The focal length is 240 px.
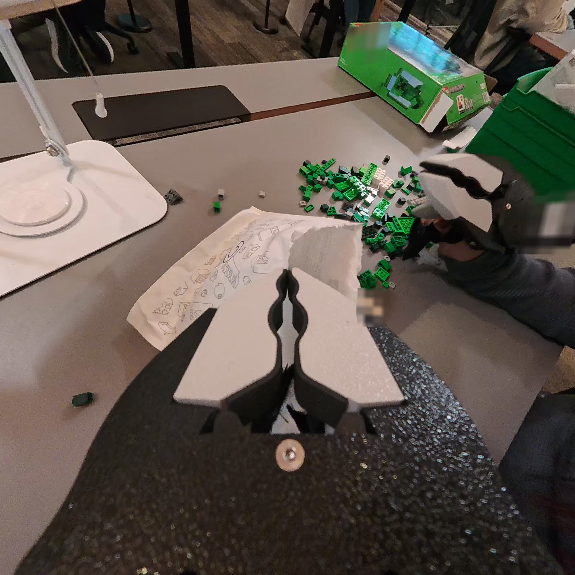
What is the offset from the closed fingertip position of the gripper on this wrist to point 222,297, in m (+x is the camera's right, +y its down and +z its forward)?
(-0.049, 0.017, 0.038)

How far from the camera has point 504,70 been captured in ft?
4.97

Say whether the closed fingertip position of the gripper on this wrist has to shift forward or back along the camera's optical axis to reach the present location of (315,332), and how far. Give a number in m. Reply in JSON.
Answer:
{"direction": "back", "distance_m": 0.059}

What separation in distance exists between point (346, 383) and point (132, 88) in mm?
562

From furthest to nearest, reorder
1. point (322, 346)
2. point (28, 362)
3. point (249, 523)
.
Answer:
point (28, 362)
point (322, 346)
point (249, 523)

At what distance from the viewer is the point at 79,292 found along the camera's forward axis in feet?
0.79

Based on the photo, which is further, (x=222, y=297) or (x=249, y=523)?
(x=222, y=297)

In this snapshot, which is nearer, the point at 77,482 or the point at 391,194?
the point at 77,482

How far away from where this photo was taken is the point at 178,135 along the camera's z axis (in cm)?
37.3

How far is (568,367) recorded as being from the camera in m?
1.23

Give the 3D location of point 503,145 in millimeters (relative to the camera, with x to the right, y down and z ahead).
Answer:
(440, -288, 491)

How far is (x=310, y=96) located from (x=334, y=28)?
7.668 ft

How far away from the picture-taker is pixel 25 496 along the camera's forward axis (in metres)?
0.17

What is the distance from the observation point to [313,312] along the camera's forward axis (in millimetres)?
94

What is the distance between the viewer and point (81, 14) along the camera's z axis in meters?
1.31

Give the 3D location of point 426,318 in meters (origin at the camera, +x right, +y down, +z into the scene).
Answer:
(0.181, 0.041, 0.313)

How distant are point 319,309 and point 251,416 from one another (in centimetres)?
4.5

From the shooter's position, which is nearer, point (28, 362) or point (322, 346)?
point (322, 346)

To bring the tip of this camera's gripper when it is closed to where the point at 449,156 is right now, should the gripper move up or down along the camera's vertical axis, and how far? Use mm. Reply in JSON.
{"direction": "up", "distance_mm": 117}

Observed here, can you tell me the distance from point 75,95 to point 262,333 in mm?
522

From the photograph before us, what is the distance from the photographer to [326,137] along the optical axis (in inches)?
17.94

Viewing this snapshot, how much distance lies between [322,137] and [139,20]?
8.509ft

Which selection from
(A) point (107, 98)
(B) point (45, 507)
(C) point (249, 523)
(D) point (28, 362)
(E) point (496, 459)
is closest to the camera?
(C) point (249, 523)

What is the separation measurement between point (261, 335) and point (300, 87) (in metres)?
0.63

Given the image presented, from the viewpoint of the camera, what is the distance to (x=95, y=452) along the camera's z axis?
0.05m

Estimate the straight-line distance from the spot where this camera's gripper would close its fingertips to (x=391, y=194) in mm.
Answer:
347

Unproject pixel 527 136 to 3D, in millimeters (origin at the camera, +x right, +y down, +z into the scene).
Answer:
(456, -287, 458)
